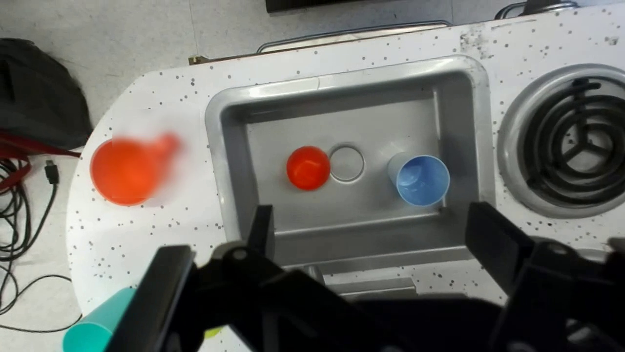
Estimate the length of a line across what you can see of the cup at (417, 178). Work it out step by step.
Real size ≈ 4.5 cm
Edges: (414, 205), (421, 155)
Apparent size = √((421 − 414)² + (205 − 155)²) = 50 px
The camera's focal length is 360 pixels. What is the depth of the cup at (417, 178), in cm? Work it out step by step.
Distance = focal length × real size / apparent size = 360 × 4.5 / 50 = 32.4 cm
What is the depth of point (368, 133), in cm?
37.6
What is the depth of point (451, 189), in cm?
34.8
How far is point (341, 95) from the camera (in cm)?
33.8
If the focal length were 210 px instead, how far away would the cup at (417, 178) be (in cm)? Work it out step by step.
Distance = focal length × real size / apparent size = 210 × 4.5 / 50 = 18.9 cm
